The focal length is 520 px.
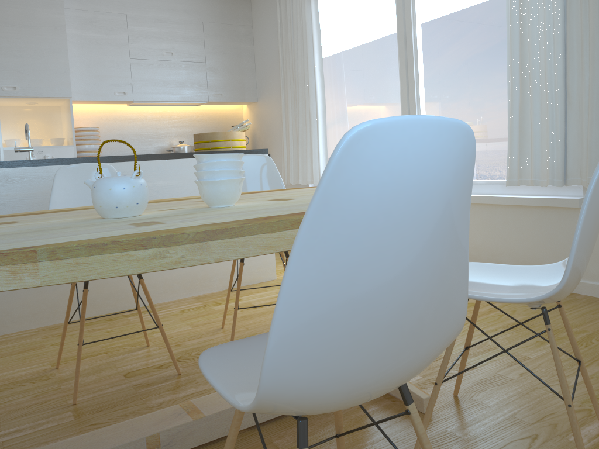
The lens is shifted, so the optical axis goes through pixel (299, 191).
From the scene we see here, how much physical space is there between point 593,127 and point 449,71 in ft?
4.02

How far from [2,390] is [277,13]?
4203mm

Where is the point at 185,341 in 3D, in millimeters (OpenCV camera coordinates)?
(-557, 735, 2537)

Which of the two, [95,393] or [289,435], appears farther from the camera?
[95,393]

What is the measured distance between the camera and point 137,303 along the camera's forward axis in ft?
7.76

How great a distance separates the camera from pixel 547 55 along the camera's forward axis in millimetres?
2841

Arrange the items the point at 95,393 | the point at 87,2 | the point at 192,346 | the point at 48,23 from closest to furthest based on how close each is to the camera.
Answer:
the point at 95,393, the point at 192,346, the point at 48,23, the point at 87,2

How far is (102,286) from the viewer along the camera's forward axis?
311 cm

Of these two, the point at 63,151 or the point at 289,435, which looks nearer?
the point at 289,435

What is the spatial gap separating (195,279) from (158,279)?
9.6 inches

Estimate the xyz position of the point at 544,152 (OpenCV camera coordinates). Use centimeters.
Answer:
(137, -22, 289)

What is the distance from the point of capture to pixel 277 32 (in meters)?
5.29

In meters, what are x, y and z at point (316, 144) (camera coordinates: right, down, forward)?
(0.16, -0.45, 4.87)

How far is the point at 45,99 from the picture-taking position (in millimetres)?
4650

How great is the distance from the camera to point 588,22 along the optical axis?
2697 millimetres

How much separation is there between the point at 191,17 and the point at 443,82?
9.77 feet

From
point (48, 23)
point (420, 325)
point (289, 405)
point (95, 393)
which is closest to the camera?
point (289, 405)

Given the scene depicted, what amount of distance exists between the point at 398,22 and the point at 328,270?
368cm

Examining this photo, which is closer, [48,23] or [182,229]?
[182,229]

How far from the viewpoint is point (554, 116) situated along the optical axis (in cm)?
284

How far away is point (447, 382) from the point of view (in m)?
1.91

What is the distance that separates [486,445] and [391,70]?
3.20m

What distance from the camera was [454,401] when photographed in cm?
176
